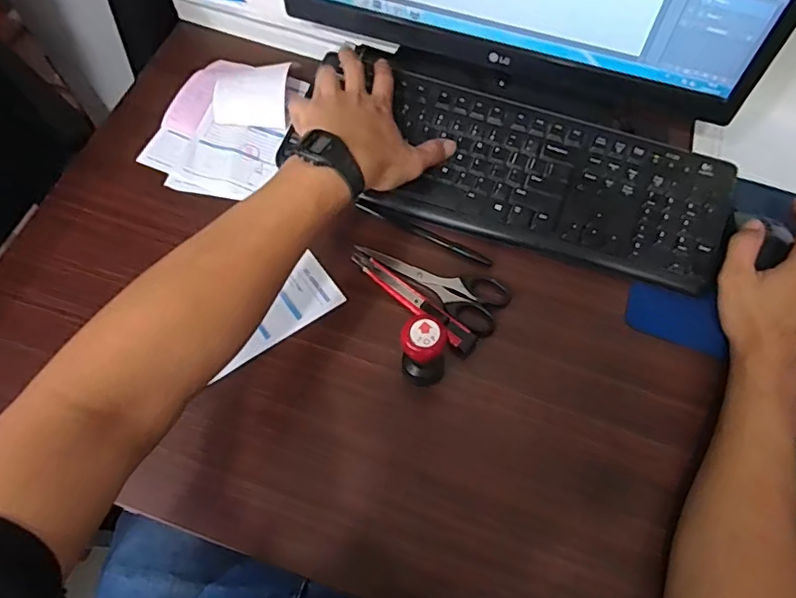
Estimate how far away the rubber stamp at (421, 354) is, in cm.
42.7
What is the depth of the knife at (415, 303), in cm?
48.4
